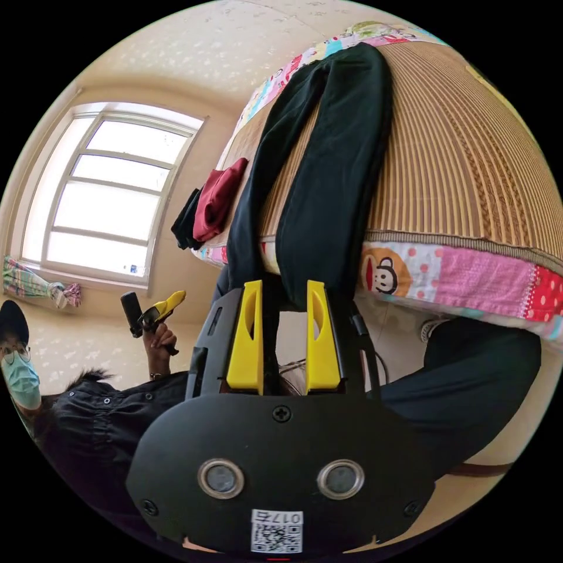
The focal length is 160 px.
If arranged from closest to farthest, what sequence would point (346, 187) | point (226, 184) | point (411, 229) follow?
1. point (411, 229)
2. point (346, 187)
3. point (226, 184)

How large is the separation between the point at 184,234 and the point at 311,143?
2.289 ft

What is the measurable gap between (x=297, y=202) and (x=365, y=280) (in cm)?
16.2

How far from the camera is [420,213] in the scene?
0.123 meters

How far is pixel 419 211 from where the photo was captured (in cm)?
12.3

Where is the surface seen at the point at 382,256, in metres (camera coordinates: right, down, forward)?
(0.111, -0.035, 0.162)

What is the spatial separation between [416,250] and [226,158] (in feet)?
3.615

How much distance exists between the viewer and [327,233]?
0.662 ft

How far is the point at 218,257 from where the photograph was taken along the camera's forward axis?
1.795ft

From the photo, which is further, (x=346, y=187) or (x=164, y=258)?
(x=164, y=258)

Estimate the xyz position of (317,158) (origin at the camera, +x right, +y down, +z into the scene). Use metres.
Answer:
(0.059, -0.222, 0.226)

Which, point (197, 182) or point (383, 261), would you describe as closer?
point (383, 261)

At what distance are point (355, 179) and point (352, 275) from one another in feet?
0.411

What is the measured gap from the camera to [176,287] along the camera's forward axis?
1400 mm

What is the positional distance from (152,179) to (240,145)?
1174 millimetres

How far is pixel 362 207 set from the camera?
0.552 feet

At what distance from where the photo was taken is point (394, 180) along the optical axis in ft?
0.477

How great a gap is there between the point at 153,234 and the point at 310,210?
1.577 metres

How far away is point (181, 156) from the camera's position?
41.93 inches

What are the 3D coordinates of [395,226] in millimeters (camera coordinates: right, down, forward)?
(121, -66, 145)

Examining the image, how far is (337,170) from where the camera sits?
0.196 meters

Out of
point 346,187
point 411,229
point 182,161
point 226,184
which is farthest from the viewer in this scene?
point 182,161

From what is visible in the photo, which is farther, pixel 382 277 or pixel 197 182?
pixel 197 182
